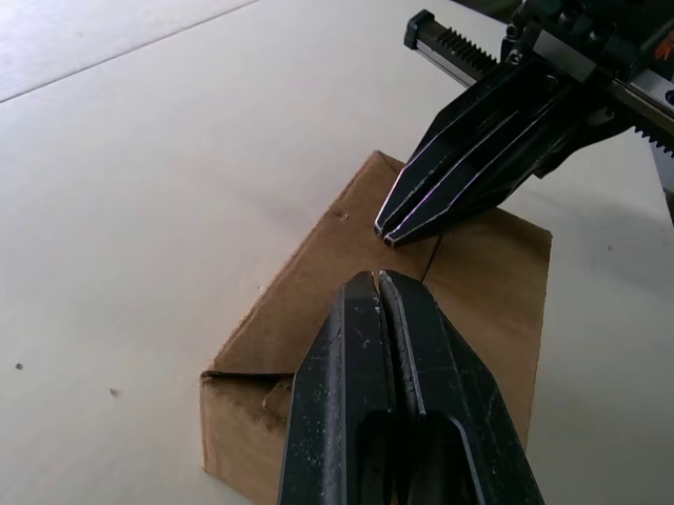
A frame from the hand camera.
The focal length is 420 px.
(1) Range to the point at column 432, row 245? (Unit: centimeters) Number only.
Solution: 12.2
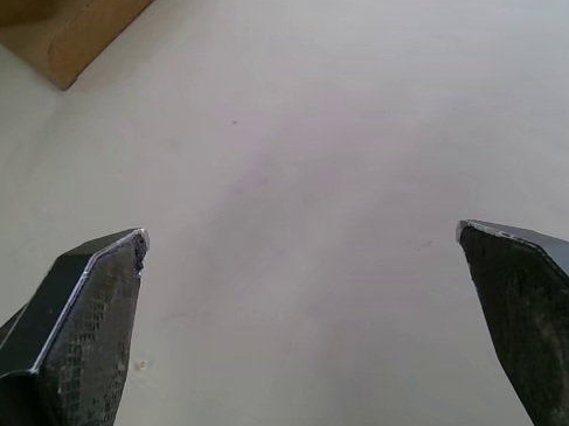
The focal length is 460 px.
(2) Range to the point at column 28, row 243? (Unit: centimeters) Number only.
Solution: 14.9
